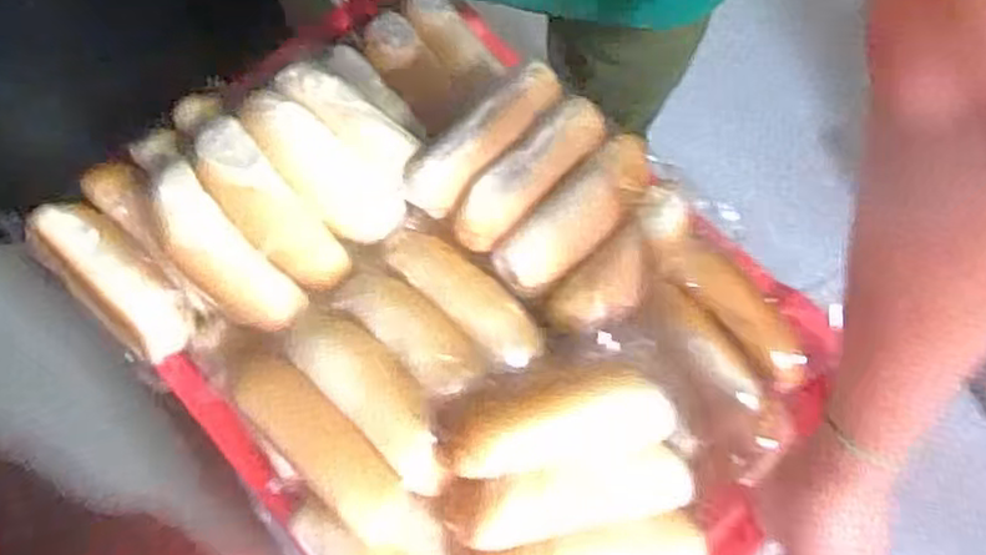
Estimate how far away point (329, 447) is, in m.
0.499
